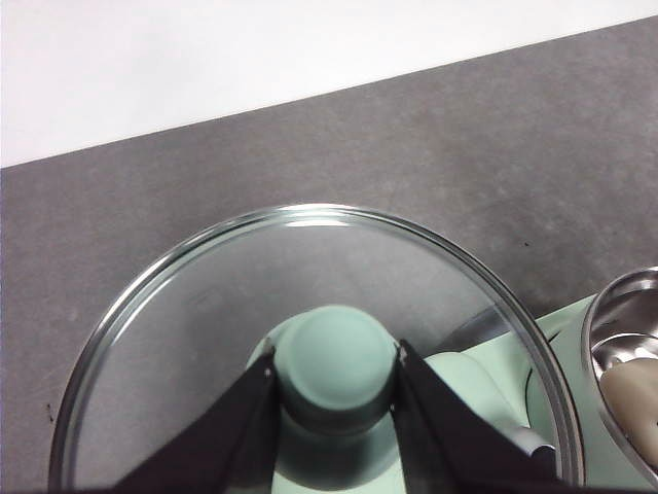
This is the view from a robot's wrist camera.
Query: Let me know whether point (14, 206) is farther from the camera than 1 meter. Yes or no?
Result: No.
